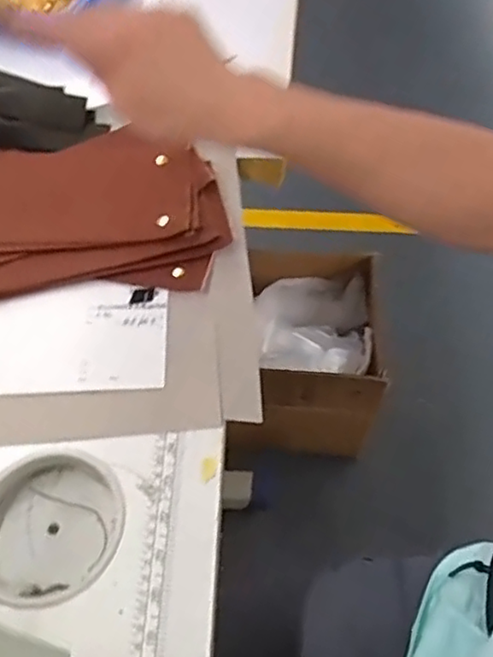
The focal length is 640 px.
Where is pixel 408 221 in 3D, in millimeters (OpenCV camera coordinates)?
(112, -73, 428)

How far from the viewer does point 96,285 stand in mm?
576

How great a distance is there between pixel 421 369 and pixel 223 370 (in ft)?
2.69

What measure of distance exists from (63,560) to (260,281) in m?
0.71

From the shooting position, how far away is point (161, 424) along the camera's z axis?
0.52m

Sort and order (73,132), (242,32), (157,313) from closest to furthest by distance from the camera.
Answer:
(157,313)
(73,132)
(242,32)

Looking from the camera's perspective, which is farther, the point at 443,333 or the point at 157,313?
the point at 443,333

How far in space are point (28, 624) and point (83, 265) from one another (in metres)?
0.28

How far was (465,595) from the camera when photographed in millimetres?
534

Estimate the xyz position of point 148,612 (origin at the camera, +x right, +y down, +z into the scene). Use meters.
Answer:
(-0.065, 0.188, 0.452)

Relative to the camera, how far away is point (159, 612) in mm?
453

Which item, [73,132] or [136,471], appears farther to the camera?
[73,132]

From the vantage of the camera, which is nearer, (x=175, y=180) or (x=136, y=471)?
(x=136, y=471)

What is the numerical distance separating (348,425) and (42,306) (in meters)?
0.68

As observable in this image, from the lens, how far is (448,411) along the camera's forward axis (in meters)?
1.29

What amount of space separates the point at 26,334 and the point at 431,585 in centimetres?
41.0

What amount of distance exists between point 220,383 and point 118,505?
118 mm

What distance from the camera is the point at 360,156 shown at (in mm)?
409

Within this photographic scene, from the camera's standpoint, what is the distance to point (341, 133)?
0.41 metres

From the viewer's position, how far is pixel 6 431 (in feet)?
1.68

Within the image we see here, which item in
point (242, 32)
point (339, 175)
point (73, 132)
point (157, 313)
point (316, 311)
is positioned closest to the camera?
point (339, 175)

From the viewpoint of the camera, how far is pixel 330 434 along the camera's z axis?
114.0 centimetres

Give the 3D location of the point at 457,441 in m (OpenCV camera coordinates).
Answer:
(0.434, 0.230, 1.312)
